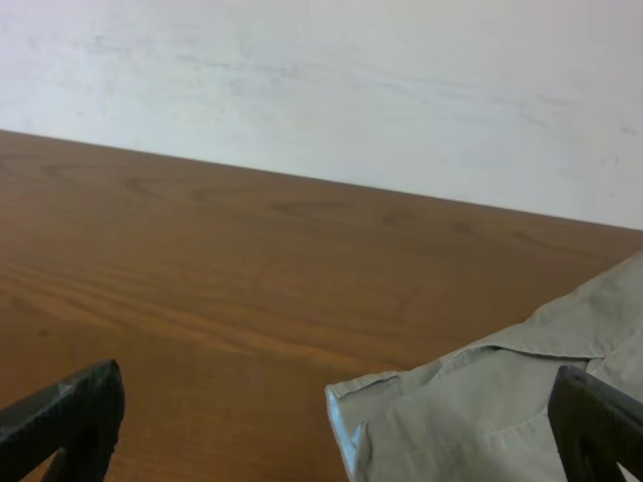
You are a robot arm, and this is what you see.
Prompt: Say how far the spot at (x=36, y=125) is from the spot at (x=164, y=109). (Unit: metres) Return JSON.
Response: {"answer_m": 0.214}

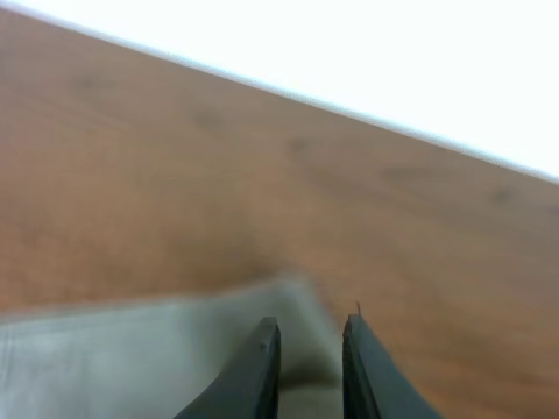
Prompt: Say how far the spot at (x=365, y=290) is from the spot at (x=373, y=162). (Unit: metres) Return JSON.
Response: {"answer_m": 0.178}

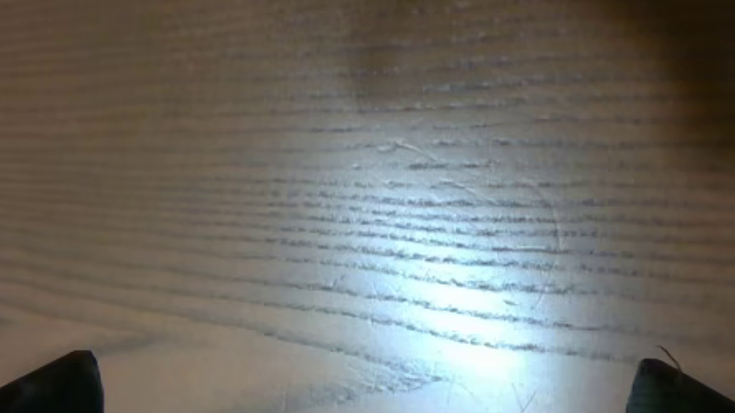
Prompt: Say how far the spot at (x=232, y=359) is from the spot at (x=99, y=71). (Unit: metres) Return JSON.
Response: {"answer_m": 0.111}

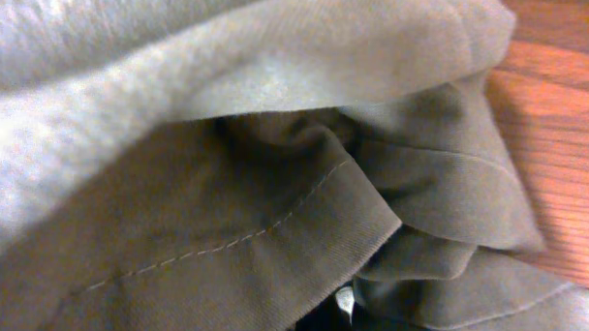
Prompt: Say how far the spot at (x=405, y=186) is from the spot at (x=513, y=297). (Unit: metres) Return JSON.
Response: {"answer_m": 0.072}

